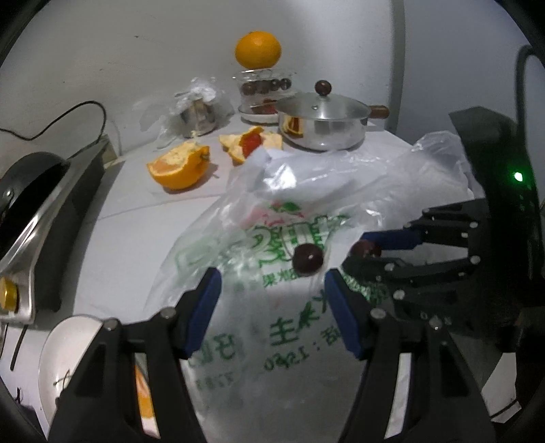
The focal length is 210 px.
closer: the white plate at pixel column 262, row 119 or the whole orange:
whole orange
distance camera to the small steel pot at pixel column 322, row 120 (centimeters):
27
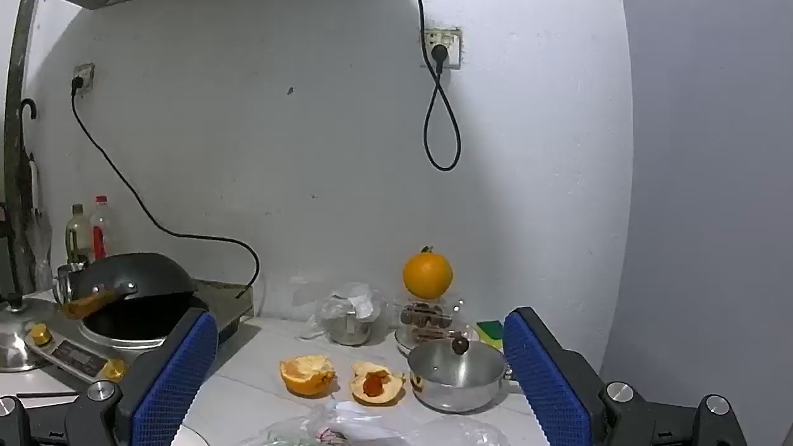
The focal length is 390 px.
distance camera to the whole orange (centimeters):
70
